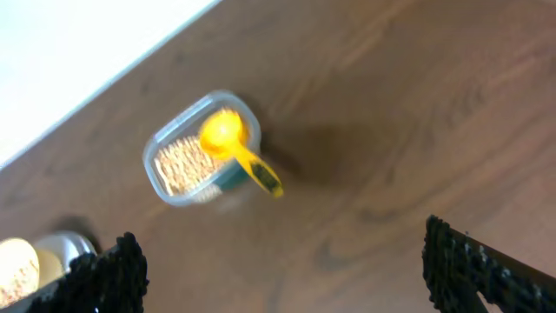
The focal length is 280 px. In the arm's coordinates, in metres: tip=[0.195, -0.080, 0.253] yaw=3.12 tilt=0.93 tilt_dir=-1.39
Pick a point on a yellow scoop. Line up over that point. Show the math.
Yellow scoop: pixel (224, 133)
Going straight down, the gripper lands at: (336, 288)
Gap right in the image ≈ -0.128 m
Gap up in the image ≈ 0.187 m
Image right, in the arm's axes = (cos(yaw), sin(yaw)) = (cos(3.12), sin(3.12)) = (-1.000, 0.022)
Image up, in the arm's axes = (-sin(yaw), cos(yaw)) = (-0.022, -1.000)
Move = gap right · image right + gap up · image up = -0.128 · (-1.000, 0.022) + 0.187 · (-0.022, -1.000) = (0.124, -0.190) m
Target = tip + move = (0.195, -0.080) + (0.124, -0.190) = (0.319, -0.270) m
Length of the move = √(0.124² + (-0.190)²) = 0.227 m
Lined up before the move (within 0.02 m)? 0.227 ≥ 0.02, so no
